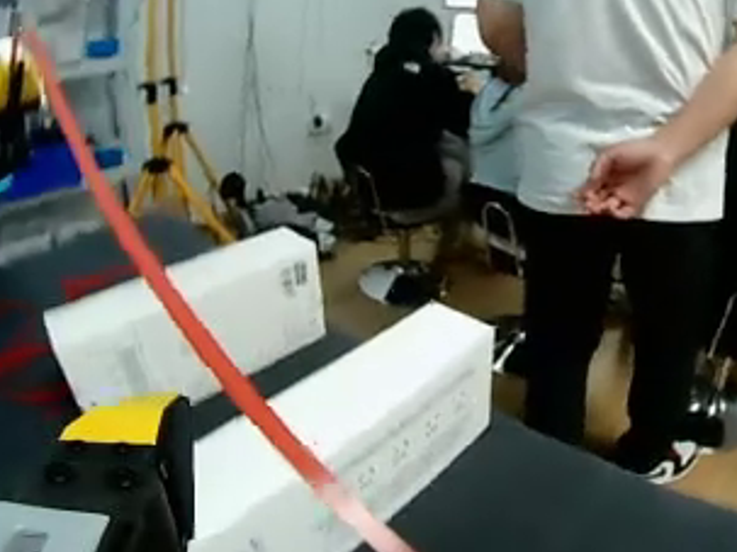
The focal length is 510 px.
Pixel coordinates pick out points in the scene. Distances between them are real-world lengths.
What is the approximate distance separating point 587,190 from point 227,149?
2343 millimetres

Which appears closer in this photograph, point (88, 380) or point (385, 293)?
point (88, 380)

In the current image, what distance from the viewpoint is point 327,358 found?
0.532m

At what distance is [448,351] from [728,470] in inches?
51.10

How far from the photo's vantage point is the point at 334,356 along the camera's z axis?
537mm

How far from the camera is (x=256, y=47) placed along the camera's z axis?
8.366 ft

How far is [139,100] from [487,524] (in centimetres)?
234.6

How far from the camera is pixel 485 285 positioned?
2155 mm

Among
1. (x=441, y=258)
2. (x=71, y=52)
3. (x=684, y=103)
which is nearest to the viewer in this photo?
(x=684, y=103)

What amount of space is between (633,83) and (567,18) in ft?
0.460

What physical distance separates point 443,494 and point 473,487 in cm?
2.4

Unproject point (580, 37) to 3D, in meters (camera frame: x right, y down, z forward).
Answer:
(0.301, -0.345, 0.640)

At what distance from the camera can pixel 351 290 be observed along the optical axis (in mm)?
2198

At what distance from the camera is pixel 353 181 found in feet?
6.084

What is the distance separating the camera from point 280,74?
8.918 feet

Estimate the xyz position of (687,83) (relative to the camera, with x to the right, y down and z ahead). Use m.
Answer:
(0.454, -0.269, 0.595)

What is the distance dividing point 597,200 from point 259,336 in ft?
1.559

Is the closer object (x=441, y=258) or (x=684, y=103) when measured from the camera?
(x=684, y=103)

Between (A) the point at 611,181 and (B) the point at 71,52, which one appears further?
(B) the point at 71,52

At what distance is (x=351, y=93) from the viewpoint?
311.2cm

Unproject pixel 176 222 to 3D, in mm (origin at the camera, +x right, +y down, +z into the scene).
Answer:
(-334, -79, 840)

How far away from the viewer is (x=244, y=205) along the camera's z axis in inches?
86.87

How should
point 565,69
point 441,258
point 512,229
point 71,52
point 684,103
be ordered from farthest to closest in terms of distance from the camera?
point 441,258
point 71,52
point 512,229
point 565,69
point 684,103
